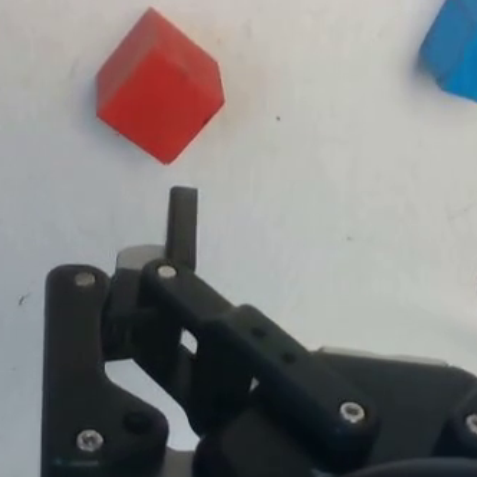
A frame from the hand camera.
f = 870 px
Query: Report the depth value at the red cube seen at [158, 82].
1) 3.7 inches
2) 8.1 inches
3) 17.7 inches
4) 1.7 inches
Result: 3)
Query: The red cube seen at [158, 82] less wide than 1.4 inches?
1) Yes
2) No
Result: 2)
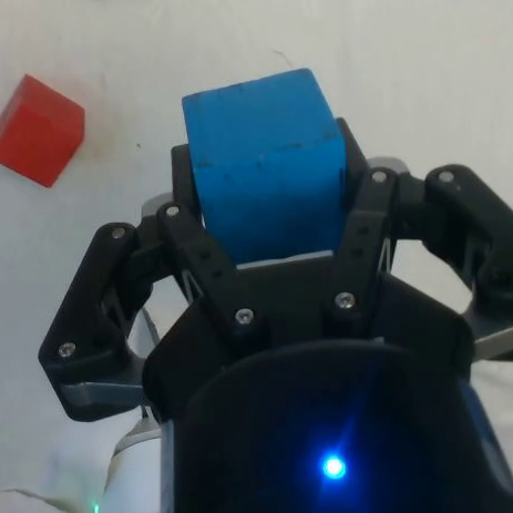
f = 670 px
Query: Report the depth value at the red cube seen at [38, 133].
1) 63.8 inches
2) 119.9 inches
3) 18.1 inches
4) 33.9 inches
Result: 3)
